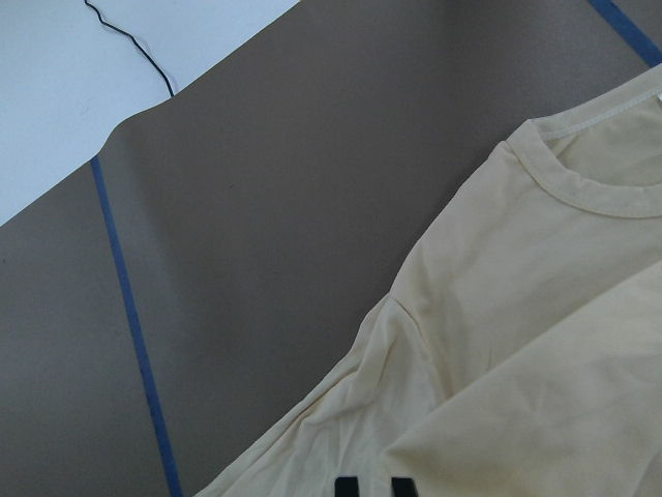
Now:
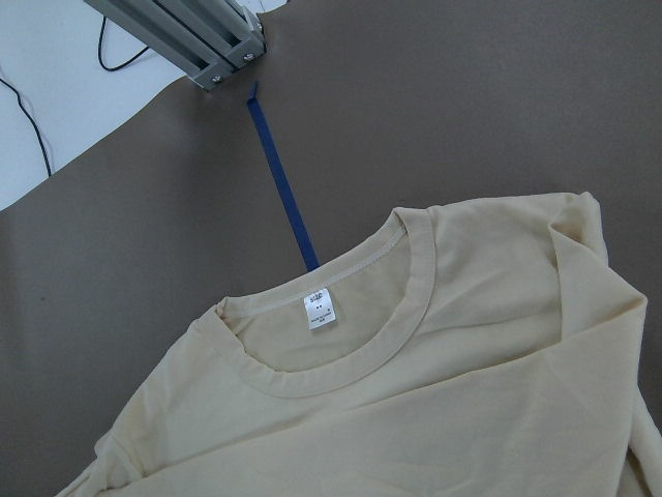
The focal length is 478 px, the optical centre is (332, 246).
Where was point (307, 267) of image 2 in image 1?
[649, 62]
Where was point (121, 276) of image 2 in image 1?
[351, 133]
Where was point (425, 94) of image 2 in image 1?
out of view
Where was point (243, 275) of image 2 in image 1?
[548, 92]
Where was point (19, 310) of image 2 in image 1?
[195, 202]
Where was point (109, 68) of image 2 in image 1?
out of view
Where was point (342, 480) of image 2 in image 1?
out of view
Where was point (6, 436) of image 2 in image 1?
[186, 356]
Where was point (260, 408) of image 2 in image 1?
[616, 238]
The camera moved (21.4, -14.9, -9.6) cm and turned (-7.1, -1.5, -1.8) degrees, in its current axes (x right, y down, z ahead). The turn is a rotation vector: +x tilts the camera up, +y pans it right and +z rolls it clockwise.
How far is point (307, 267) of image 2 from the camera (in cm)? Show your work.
Match in image 1: (649, 62)
Lens distortion: small
With the camera's turn undone = (649, 62) rotated by (7.1, 1.5, 1.8) degrees = (694, -3)
Shift in x = 694 - 307 = 387 px
Pixels from centre = 694 - 332 = 362 px
Depth = (focal length × move right - pixels from centre × move ahead) / shift = (478 × 21.4 - 362 × (-9.6)) / 387 = (10229.2 - (-3475.2)) / 387 = 13704.4 / 387 = 35.4 cm
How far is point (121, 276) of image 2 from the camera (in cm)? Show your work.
Match in image 1: (351, 133)
Lens distortion: small
With the camera's turn undone = (351, 133) rotated by (7.1, 1.5, 1.8) degrees = (369, 69)
Shift in x = 369 - 121 = 248 px
Pixels from centre = 369 - 332 = 37 px
Depth = (focal length × move right - pixels from centre × move ahead) / shift = (478 × 21.4 - 37 × (-9.6)) / 248 = (10229.2 - (-355.2)) / 248 = 10584.4 / 248 = 42.7 cm
